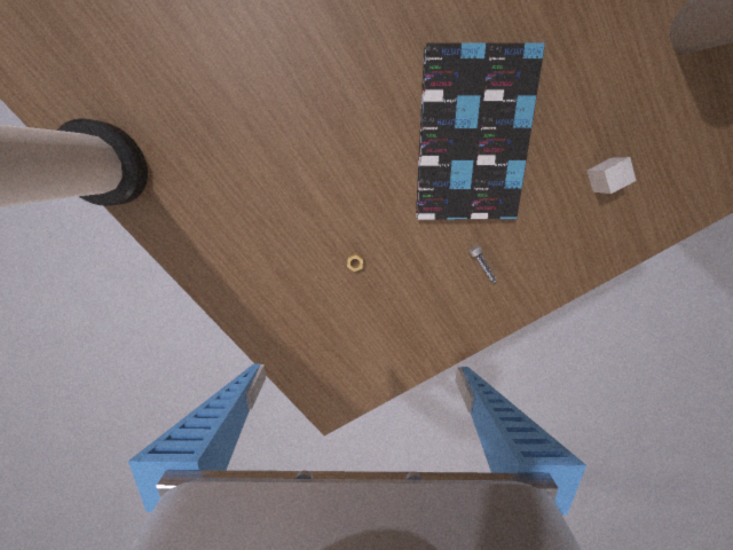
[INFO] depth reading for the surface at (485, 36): 0.311 meters
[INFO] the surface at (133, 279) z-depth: 1.203 meters
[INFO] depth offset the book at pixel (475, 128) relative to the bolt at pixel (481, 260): -0.052 meters
